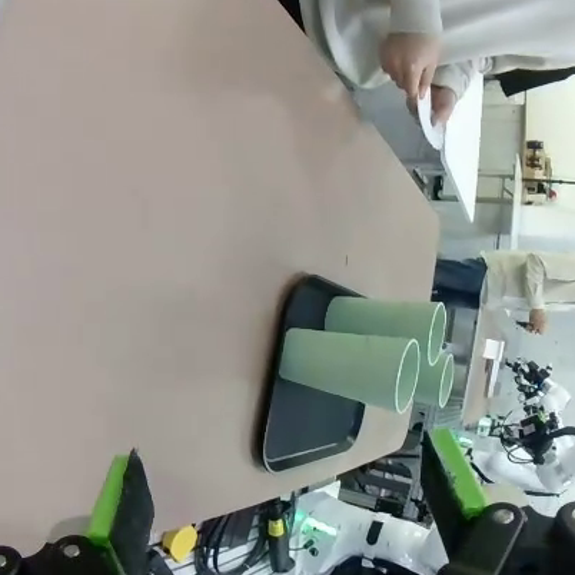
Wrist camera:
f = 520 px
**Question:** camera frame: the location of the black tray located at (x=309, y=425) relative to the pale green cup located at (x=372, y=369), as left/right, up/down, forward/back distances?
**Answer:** 61 mm to the left, 120 mm down, 175 mm forward.

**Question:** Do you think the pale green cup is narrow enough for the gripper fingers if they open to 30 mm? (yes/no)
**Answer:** No.

